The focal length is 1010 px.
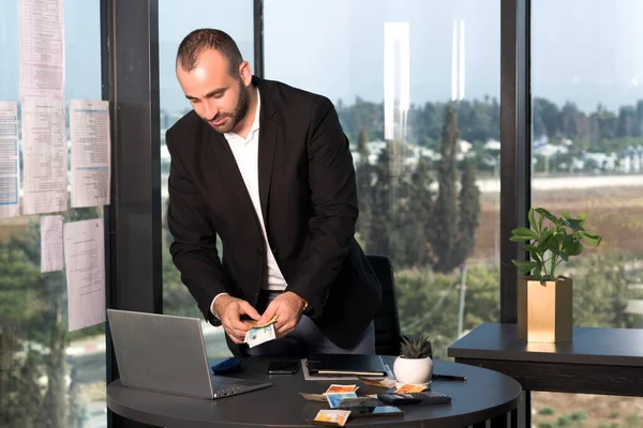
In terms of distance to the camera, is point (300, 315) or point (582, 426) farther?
point (582, 426)

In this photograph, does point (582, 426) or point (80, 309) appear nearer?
point (80, 309)

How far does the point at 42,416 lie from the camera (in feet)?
11.3

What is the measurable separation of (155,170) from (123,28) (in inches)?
21.3

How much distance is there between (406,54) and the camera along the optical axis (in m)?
4.51

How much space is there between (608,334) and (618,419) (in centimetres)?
71

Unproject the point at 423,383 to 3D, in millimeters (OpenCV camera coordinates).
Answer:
(257, 427, 2533)

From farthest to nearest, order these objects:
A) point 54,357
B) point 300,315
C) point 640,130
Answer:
point 640,130
point 54,357
point 300,315

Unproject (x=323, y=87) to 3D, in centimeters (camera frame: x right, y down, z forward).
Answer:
(1, -59, 466)

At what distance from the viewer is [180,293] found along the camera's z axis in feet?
13.6

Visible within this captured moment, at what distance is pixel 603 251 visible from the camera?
418 cm

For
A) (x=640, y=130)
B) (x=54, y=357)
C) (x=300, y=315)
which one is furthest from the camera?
(x=640, y=130)

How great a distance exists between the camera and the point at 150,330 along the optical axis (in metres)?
2.47

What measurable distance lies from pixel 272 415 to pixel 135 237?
5.56 ft

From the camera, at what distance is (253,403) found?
2363mm

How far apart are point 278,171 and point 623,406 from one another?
202cm

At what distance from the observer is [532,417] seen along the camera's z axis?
14.1 ft

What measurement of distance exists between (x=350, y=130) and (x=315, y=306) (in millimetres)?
1904

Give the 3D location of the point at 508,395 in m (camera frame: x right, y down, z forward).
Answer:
(0.45, 0.44, 2.42)

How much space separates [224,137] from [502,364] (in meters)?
1.19

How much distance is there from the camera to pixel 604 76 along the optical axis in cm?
415

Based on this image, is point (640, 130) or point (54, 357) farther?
point (640, 130)

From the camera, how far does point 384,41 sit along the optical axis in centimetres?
455
